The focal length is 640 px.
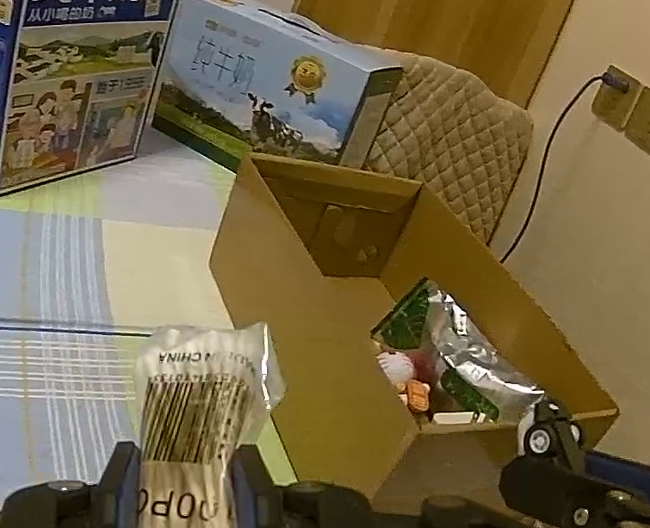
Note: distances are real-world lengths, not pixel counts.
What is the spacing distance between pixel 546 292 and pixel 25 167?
86.9 centimetres

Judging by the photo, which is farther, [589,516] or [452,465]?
[452,465]

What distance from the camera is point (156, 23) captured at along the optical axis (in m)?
0.664

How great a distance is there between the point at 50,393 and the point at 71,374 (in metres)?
0.028

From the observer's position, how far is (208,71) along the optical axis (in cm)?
80.5

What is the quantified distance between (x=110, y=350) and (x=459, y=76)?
757 mm

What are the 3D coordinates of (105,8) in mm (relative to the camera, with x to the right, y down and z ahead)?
(-210, -262, 585)

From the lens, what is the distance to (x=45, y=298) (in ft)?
1.672

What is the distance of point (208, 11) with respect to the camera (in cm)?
77.6

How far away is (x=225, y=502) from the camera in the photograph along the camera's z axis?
13.8 centimetres

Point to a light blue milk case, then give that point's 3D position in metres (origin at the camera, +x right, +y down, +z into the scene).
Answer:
(276, 78), at (-0.054, -0.228, 0.770)

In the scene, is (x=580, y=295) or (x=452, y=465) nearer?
(x=452, y=465)

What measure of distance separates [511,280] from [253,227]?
0.238 meters

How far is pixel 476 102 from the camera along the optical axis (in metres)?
1.048

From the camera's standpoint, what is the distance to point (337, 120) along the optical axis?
2.481 ft

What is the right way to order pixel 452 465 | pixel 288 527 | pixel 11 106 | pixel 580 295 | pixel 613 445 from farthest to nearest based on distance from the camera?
pixel 580 295 > pixel 613 445 > pixel 11 106 > pixel 452 465 > pixel 288 527

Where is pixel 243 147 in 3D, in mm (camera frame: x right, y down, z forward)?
(-103, -152, 823)

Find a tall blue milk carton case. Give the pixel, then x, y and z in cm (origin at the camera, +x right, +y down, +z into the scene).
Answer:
[71, 59], at (-24.5, -20.8, 58.3)

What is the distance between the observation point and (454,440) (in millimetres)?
363
